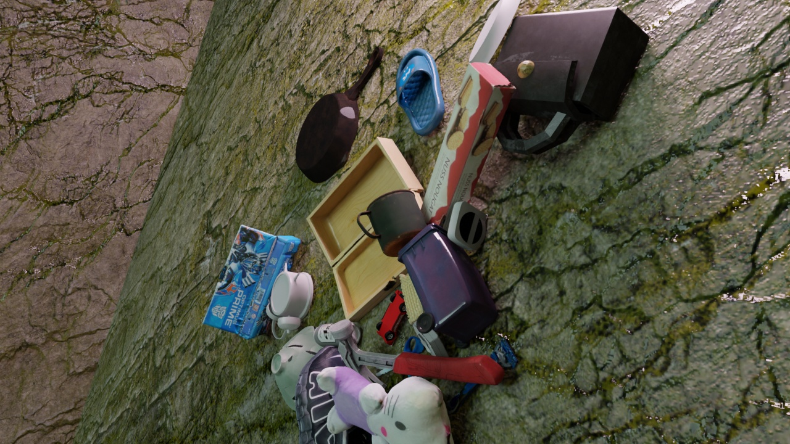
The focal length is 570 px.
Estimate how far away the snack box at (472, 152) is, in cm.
84.7
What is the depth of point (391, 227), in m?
0.862
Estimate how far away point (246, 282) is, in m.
1.231
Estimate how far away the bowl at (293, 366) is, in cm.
114.0
